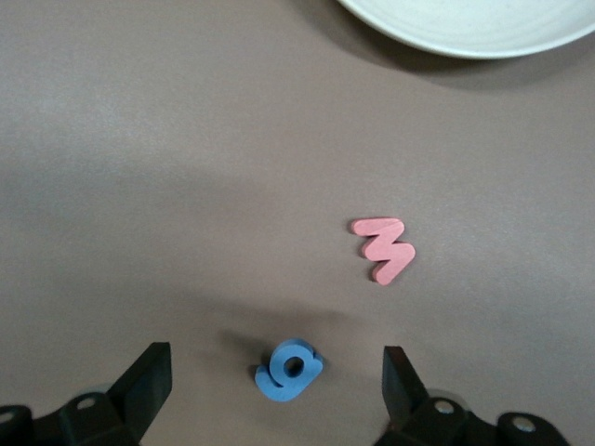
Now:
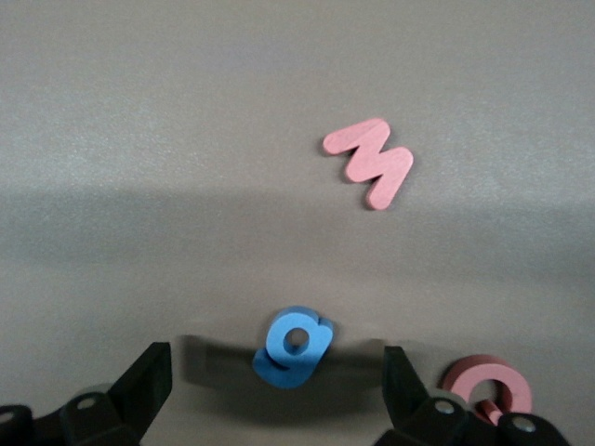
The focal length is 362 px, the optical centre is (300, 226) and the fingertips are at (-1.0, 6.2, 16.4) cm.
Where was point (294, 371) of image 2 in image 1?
[286, 389]
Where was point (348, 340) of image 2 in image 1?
[332, 374]
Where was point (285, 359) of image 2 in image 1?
[282, 379]
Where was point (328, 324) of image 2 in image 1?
[320, 359]
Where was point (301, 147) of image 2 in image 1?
[336, 222]
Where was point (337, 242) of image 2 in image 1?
[343, 298]
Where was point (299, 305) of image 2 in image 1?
[301, 339]
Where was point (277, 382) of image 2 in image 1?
[271, 395]
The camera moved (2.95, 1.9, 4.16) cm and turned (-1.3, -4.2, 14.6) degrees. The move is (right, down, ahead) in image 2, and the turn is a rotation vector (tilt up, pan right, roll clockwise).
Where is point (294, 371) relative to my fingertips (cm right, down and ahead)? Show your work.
Match in image 1: (286, 389)
Lens distortion: small
Without the rotation = (286, 389) rotated by (1.3, 4.2, -14.6) degrees = (353, 375)
Shift in x = 353 − 294 = 59 px
Pixels from centre = 353 − 300 = 53 px
Depth = (focal length × move right − pixels from centre × move ahead) ÷ shift = (362 × 2.95 − 53 × 4.16) ÷ 59 = (1067.9 − 220.48) ÷ 59 = 847.42 ÷ 59 = 14.4 cm
Right of the camera = (x − centre x) × depth ÷ focal length = (294 − 300) × 14.4 ÷ 362 = -0.2 cm
Down from the camera = (y − centre y) × depth ÷ focal length = (371 − 226) × 14.4 ÷ 362 = 5.8 cm
From the fingertips = (right, down, depth) − fingertips = (-0.2, 5.8, 14.4) − (-1.0, 6.2, 16.4) = (0.8, -0.4, -2.0) cm
Between the fingers? yes
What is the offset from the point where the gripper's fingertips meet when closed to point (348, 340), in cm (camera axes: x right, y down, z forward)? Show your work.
Match in image 1: (332, 374)
Lens distortion: small
Without the rotation = (332, 374) rotated by (1.3, 4.2, -14.6) degrees = (394, 350)
Shift in x = 394 − 348 = 46 px
Pixels from centre = 394 − 300 = 94 px
Depth = (focal length × move right − pixels from centre × move ahead) ÷ shift = (362 × 2.95 − 94 × 4.16) ÷ 46 = (1067.9 − 391.04) ÷ 46 = 676.86 ÷ 46 = 14.7 cm
Right of the camera = (x − centre x) × depth ÷ focal length = (348 − 300) × 14.7 ÷ 362 = 1.9 cm
Down from the camera = (y − centre y) × depth ÷ focal length = (340 − 226) × 14.7 ÷ 362 = 4.6 cm
From the fingertips = (right, down, depth) − fingertips = (1.9, 4.6, 14.7) − (-1.0, 6.2, 16.4) = (2.9, -1.6, -1.7) cm
Between the fingers? maybe
